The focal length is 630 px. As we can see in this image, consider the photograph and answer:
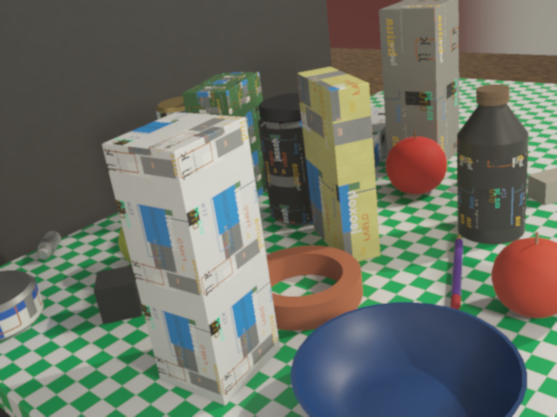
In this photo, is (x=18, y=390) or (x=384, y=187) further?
(x=384, y=187)

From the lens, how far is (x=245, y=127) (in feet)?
1.439

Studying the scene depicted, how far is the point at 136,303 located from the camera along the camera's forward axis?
58.3cm

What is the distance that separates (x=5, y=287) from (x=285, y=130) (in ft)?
1.039

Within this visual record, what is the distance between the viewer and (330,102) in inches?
22.20

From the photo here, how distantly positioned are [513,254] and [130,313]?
0.339 meters

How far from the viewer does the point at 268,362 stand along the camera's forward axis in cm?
50.4

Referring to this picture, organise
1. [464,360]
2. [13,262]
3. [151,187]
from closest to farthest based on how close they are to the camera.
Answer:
[151,187], [464,360], [13,262]

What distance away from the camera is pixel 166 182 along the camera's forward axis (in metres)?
0.399

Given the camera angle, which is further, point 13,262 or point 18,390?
point 13,262

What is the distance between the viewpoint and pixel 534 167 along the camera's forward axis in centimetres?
79.5

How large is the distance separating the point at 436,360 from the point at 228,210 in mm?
190

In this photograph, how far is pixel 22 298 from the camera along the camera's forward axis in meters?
0.583

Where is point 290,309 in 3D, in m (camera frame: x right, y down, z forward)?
(0.010, 0.085, 0.531)

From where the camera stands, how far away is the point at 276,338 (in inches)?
20.04

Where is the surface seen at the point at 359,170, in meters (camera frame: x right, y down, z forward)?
(0.076, -0.036, 0.595)

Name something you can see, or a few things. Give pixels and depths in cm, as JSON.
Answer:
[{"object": "block", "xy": [117, 294], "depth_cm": 57.7}, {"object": "box", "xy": [197, 249], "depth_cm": 41.4}, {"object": "pen", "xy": [457, 274], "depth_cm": 57.4}]

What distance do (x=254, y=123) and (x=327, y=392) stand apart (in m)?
0.423
